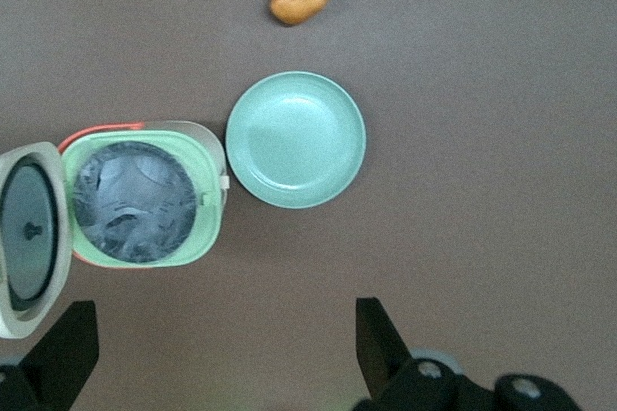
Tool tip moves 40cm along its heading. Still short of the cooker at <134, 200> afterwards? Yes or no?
no
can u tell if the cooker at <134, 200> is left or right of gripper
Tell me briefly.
Left!
